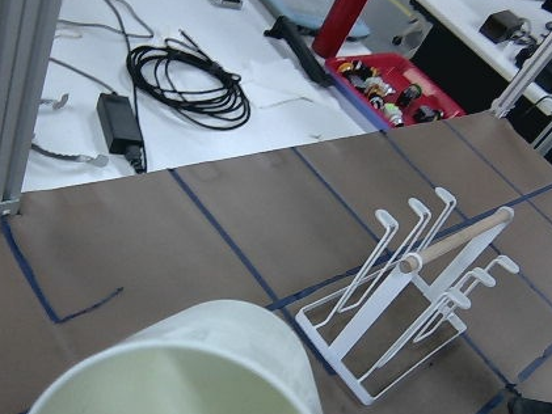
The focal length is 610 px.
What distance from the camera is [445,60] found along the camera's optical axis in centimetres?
221.6

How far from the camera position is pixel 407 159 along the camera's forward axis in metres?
1.105

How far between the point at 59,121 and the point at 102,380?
77.5 cm

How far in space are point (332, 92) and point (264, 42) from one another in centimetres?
18.9

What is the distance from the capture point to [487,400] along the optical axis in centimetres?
74.4

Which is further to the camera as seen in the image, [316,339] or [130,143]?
[130,143]

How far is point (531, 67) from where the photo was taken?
134.4cm

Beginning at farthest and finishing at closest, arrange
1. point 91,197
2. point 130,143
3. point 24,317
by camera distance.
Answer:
point 130,143 > point 91,197 > point 24,317

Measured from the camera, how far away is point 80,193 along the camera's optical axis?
70.4cm

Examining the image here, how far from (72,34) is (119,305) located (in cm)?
62.9

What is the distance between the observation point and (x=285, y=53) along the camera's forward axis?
136.9 centimetres

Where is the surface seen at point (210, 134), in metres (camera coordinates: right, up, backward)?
(-0.110, 0.121, -1.033)

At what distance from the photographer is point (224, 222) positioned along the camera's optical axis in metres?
0.774

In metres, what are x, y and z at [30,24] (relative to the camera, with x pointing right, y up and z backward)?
(-0.192, 0.143, -0.491)

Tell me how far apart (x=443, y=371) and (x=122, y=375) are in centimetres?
62.5

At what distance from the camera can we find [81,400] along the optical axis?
0.178 meters

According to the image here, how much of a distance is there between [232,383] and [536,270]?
3.068ft

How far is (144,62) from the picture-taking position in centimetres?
109.1

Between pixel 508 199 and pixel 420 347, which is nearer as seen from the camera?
pixel 420 347

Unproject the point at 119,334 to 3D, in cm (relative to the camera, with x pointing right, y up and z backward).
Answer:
(-15.3, -12.5, -59.1)

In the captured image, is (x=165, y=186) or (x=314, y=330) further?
(x=165, y=186)

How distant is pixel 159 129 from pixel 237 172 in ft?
0.649

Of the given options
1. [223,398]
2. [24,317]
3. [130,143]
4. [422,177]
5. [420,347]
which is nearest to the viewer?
[223,398]
